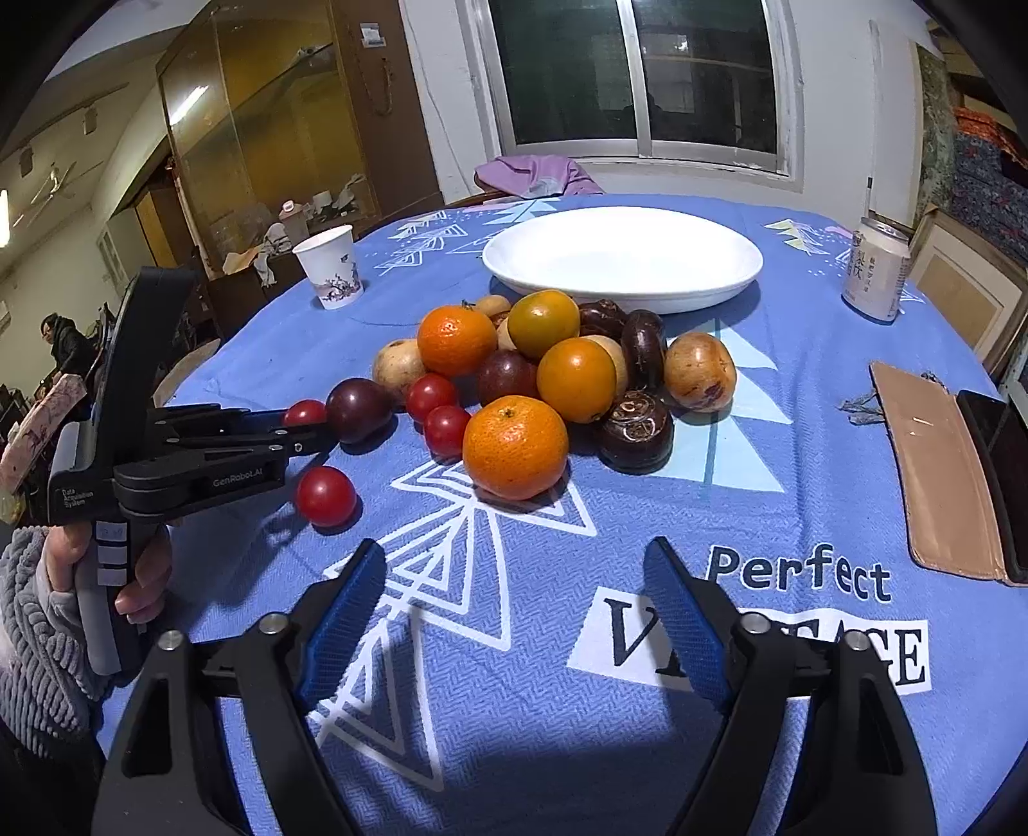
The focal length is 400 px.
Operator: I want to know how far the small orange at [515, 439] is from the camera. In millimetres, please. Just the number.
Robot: 160
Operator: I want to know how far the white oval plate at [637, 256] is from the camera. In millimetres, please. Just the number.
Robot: 356
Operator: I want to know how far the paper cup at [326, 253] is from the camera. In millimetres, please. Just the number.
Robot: 354
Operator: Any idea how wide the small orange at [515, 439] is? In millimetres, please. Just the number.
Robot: 45
